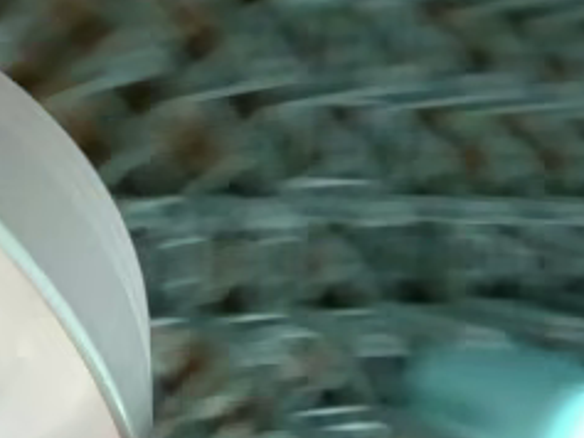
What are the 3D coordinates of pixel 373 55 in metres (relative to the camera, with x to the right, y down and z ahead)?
(0.039, -0.083, 0.418)

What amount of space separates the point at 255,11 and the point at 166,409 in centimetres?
19.3

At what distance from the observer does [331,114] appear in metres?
0.407

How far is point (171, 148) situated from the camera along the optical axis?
36.4 centimetres

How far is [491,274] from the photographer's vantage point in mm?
465

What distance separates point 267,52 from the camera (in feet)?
1.270

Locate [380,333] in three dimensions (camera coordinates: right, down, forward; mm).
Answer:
(44, 59, 430)

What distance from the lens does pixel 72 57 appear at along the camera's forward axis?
0.339 m

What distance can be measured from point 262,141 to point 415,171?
92 mm

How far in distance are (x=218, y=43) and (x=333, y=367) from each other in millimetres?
172

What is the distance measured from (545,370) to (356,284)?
0.309 feet

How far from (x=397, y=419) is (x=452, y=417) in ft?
0.144

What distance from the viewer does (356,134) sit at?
1.363ft

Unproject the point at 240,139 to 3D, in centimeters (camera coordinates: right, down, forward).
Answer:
(-2.6, -3.8, 38.2)

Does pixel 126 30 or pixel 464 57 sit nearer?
pixel 126 30

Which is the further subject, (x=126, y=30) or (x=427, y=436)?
(x=427, y=436)

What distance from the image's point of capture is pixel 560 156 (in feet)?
1.586

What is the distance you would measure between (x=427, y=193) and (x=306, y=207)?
2.91 inches

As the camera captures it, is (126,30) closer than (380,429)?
Yes

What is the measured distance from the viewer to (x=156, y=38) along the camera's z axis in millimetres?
358

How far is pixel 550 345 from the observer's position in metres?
0.486
